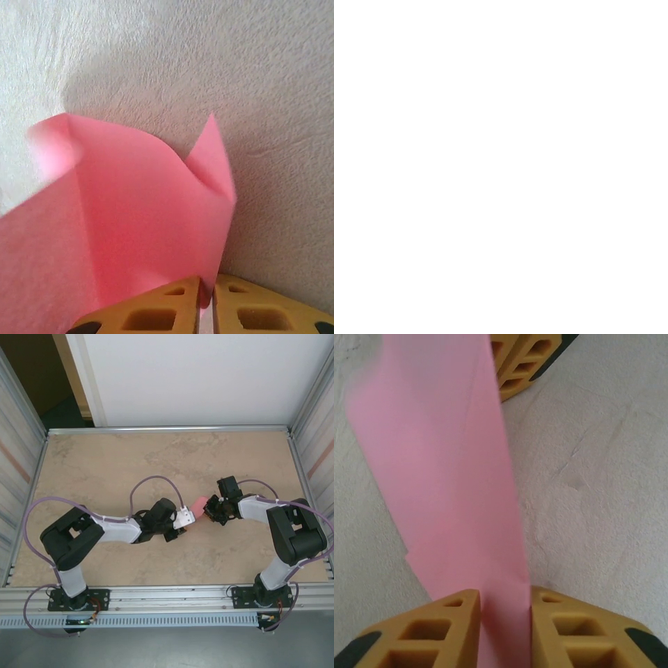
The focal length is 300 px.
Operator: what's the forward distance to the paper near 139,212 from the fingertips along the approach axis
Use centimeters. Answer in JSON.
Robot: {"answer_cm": 1.4}
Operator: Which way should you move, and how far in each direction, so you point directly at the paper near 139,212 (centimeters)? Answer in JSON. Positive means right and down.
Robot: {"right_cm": -2.2, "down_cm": -1.9}
